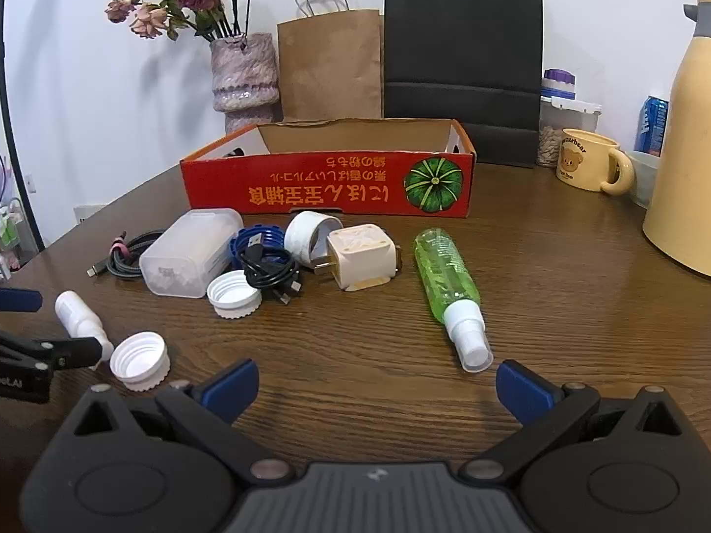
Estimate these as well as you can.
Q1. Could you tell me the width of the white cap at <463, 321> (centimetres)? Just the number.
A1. 1.8

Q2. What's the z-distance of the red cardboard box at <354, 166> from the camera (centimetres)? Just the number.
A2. 34.7

